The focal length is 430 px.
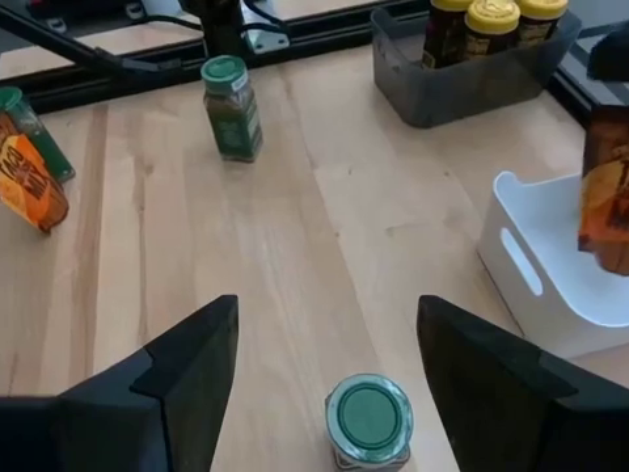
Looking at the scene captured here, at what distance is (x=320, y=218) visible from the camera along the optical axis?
42.9 cm

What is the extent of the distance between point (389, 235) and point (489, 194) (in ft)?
0.372

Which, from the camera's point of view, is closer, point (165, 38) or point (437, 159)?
point (437, 159)

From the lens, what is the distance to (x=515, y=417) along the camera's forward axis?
6.9 cm

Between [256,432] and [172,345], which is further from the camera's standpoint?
[256,432]

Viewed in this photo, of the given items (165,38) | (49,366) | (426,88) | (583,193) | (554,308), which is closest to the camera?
(554,308)

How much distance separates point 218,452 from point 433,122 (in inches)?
15.63

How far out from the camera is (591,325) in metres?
0.278

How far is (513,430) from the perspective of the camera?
0.070 m

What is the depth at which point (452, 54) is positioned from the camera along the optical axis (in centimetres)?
48.2

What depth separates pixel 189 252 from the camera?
1.349ft

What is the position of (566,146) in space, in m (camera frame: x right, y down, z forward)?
(0.269, -0.096, 0.469)

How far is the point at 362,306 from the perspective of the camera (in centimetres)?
37.2

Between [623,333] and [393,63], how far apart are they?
1.091ft

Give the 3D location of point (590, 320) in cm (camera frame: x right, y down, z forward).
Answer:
(17.1, 5.3, 27.3)

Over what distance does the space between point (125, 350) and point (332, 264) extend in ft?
0.650

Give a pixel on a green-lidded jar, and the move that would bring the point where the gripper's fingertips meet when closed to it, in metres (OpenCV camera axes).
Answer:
[368,420], offset (0.024, 0.076, 0.109)

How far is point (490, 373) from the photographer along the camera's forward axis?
0.076 meters
